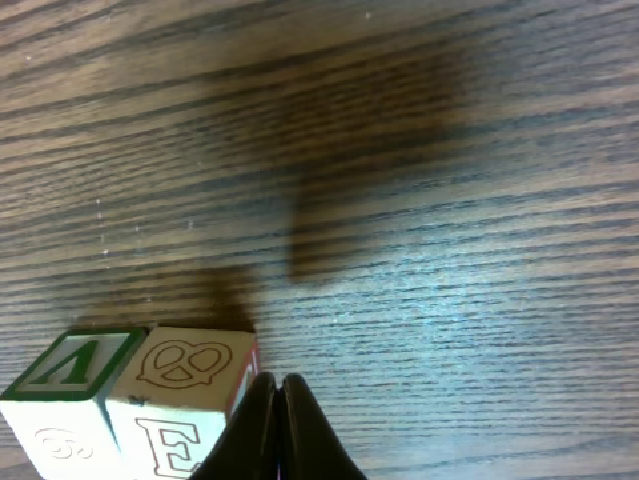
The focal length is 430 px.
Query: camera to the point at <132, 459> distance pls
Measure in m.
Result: Somewhere near 0.106 m.
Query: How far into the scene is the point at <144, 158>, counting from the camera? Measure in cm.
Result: Looks like 10.2 cm.
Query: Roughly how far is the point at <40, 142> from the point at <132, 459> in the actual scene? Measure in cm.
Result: It's about 8.4 cm.
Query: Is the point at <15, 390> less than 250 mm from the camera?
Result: Yes
